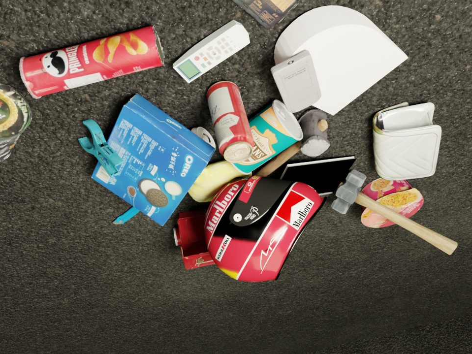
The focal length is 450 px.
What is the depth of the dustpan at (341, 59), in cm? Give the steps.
Opposite edges: (303, 13), (369, 88)
Real size ≈ 19.6 cm
Size in the image = √((369 - 303)² + (88 - 13)²) = 100 px
Distance from the camera = focal length · real size / size in the image = 450 · 19.6 / 100 = 88.2 cm
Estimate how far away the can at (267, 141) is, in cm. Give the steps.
Opposite edges: (231, 164), (297, 120)
Real size ≈ 17.0 cm
Size in the image = √((297 - 231)² + (164 - 120)²) = 79 px
Distance from the camera = focal length · real size / size in the image = 450 · 17.0 / 79 = 96.8 cm
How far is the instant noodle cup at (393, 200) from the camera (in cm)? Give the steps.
Opposite edges: (363, 208), (421, 207)
Real size ≈ 16.6 cm
Size in the image = √((421 - 363)² + (208 - 207)²) = 58 px
Distance from the camera = focal length · real size / size in the image = 450 · 16.6 / 58 = 128.8 cm
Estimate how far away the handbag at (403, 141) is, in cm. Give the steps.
Opposite edges: (406, 102), (406, 179)
Real size ≈ 18.4 cm
Size in the image = 179 - 102 = 77 px
Distance from the camera = focal length · real size / size in the image = 450 · 18.4 / 77 = 107.5 cm
